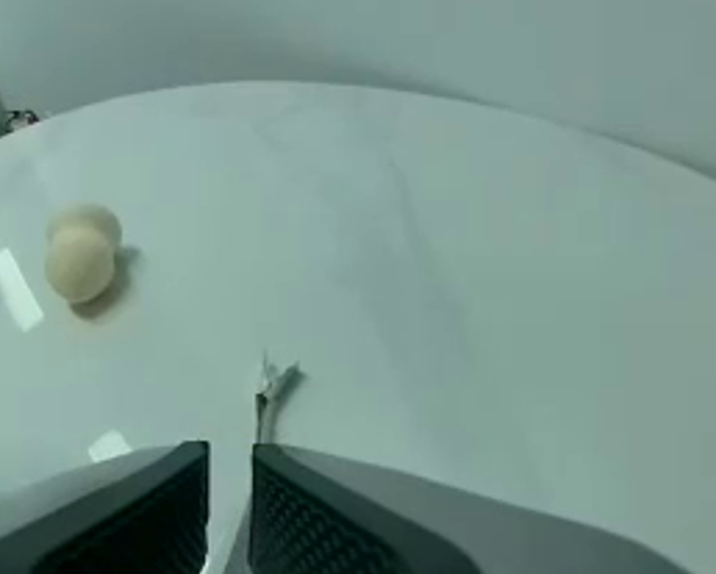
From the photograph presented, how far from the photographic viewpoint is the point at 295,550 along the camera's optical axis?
0.293ft

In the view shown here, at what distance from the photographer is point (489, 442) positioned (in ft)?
0.468

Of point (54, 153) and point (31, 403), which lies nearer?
point (31, 403)

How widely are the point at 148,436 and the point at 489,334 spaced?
13.8 centimetres

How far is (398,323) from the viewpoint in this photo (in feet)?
0.585

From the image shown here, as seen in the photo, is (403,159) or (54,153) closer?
(403,159)

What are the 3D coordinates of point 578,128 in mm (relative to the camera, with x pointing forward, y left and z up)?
(307, -173, 115)

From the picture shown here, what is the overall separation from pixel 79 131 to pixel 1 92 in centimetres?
252.0

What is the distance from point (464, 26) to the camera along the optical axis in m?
0.307

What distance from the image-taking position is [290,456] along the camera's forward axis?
0.336 feet

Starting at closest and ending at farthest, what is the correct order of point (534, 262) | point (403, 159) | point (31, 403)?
point (31, 403)
point (534, 262)
point (403, 159)

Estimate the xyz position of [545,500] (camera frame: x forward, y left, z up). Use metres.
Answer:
(0.129, -0.061, -0.067)

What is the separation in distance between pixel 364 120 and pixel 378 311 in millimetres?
203

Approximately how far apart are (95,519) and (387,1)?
40.3 centimetres

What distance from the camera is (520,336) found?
17.4 cm

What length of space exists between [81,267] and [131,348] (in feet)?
0.149

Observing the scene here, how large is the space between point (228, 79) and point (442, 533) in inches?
22.84

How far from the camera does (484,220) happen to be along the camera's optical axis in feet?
0.753

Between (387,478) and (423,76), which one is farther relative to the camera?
(423,76)

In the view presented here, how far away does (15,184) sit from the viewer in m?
0.278

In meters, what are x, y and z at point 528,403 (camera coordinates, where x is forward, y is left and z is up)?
(0.153, -0.062, -0.042)

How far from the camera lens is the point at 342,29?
0.371 metres

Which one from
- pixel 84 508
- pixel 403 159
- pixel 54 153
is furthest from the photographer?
pixel 54 153
